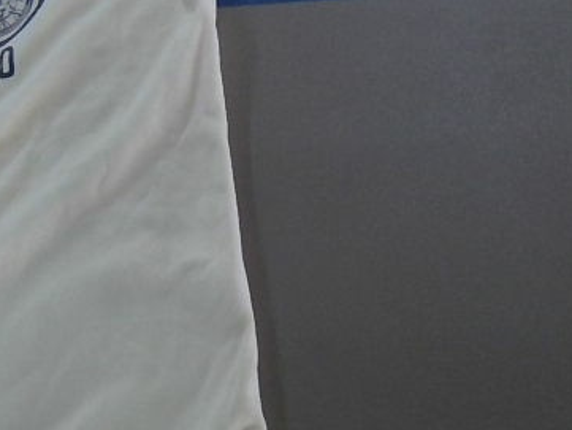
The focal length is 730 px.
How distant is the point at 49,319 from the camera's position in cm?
29.7

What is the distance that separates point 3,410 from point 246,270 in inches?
4.39

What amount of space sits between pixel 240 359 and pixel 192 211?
0.220 feet

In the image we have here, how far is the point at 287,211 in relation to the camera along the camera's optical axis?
310 millimetres

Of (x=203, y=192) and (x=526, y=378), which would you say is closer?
(x=526, y=378)

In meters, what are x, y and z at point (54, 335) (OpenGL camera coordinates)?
(-0.094, -0.049, -0.295)

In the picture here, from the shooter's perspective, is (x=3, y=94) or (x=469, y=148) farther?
(x=3, y=94)

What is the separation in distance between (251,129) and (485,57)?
0.106m

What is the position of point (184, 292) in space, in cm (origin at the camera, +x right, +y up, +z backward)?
(-4.2, -3.2, -30.0)

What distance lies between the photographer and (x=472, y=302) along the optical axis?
290 mm

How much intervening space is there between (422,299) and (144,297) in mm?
113

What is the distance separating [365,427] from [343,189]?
98mm

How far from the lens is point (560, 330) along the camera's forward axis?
0.927 feet

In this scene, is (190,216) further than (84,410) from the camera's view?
Yes

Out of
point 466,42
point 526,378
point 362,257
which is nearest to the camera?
point 526,378

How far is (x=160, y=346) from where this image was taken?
294 mm

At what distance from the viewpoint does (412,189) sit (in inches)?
12.12

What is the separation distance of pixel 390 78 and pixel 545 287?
0.111 m

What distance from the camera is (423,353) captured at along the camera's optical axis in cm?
28.5

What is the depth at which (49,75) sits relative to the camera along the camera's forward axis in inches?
13.32

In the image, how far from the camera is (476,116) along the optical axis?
0.316 meters

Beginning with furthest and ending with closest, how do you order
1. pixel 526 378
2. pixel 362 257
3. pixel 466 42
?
1. pixel 466 42
2. pixel 362 257
3. pixel 526 378

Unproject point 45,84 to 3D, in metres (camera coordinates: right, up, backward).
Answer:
(-0.111, 0.060, -0.337)
